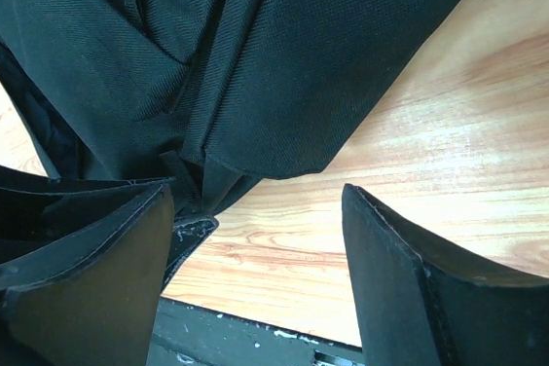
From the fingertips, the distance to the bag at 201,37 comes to 6.4cm.
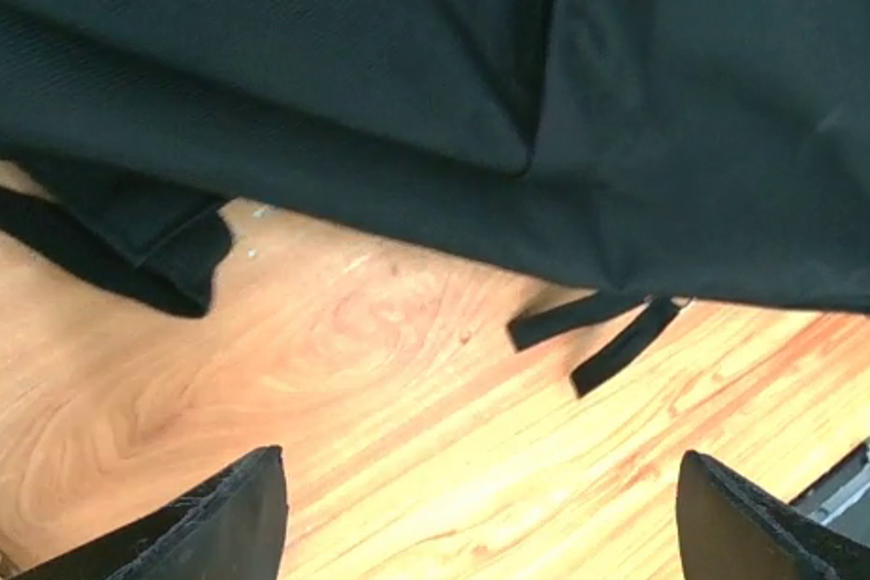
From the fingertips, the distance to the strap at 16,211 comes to 14.2cm.
